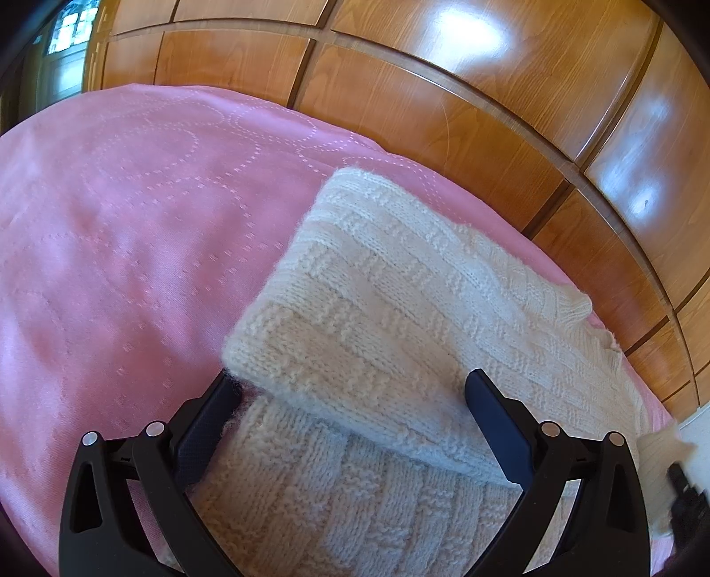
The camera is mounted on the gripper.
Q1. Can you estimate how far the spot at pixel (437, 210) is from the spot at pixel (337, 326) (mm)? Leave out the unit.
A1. 196

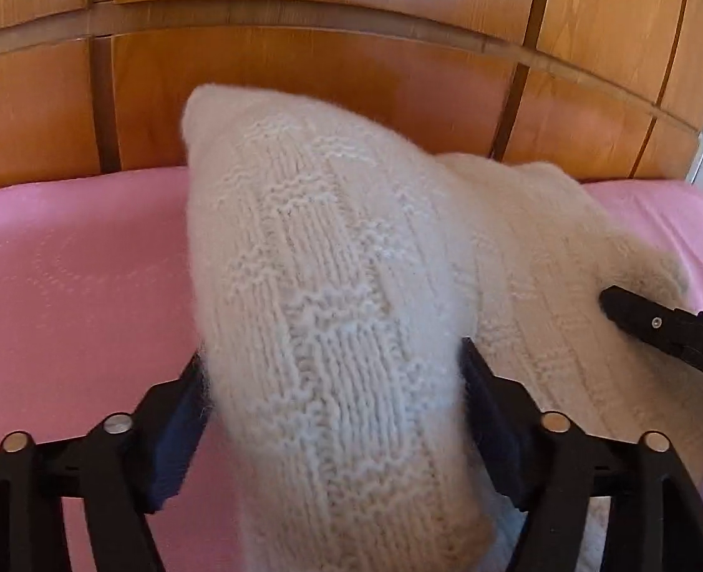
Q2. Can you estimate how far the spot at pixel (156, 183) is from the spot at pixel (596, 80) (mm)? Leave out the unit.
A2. 484

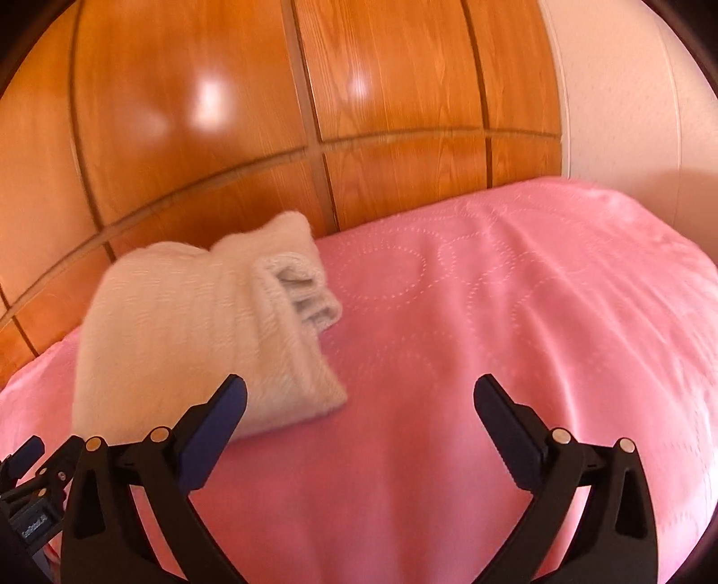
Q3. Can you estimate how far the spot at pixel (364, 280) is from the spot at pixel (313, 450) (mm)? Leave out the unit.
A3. 183

